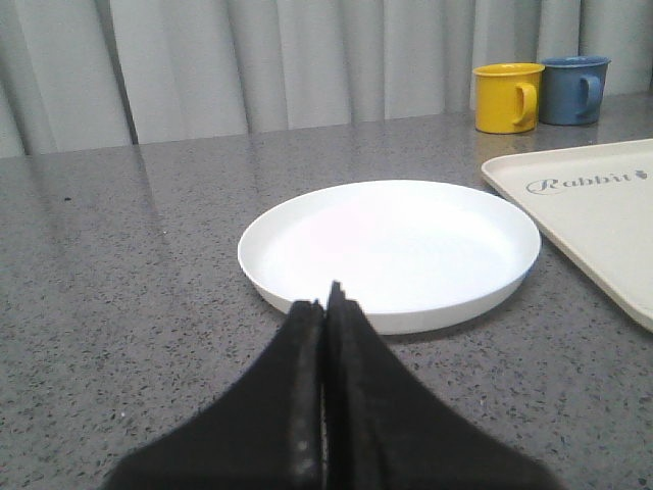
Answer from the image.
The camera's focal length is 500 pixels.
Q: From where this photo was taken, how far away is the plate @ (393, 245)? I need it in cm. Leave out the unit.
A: 34.9
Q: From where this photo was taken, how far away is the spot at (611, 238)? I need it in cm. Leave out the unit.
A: 32.5
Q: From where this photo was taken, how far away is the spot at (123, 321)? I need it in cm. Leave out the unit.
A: 29.2
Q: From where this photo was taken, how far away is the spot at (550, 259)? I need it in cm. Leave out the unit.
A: 31.2
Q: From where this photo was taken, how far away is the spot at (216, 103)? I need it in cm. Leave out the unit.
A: 68.9
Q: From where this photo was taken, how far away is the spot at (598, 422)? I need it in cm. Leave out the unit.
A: 19.5
